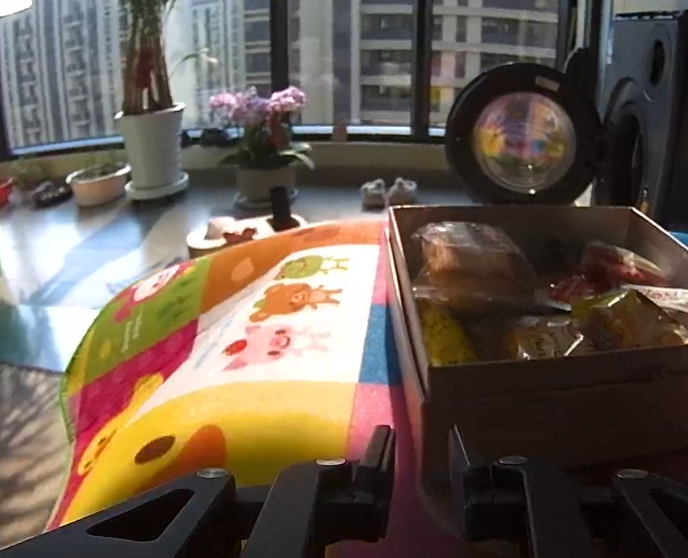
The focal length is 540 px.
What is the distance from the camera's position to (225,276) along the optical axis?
556mm

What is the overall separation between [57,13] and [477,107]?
2.570m

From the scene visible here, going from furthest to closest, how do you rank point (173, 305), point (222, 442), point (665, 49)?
point (665, 49)
point (173, 305)
point (222, 442)

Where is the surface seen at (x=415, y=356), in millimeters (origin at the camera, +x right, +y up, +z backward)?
(33, -35, -244)

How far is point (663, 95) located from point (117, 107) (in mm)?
2732

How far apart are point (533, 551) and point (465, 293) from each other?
0.248 meters

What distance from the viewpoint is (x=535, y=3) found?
216.5 cm

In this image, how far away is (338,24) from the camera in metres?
2.386

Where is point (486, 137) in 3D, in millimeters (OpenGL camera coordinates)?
(447, 460, -1658)

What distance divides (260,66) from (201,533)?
2.690m

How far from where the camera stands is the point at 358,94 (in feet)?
8.299

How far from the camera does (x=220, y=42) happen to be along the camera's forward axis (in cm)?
247.7

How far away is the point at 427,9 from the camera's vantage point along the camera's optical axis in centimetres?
221.6

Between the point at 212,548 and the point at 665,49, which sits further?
the point at 665,49

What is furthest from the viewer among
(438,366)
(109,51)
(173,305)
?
(109,51)

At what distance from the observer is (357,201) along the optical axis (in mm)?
2291

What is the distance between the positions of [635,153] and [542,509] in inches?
62.88

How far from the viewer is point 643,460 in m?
0.236

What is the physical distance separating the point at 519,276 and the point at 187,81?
2.592 meters

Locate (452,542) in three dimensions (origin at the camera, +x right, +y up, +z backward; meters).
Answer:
(0.043, -0.112, -0.207)

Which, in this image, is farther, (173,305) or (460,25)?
(460,25)

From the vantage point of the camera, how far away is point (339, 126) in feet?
8.367

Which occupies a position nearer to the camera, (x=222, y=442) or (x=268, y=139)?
(x=222, y=442)
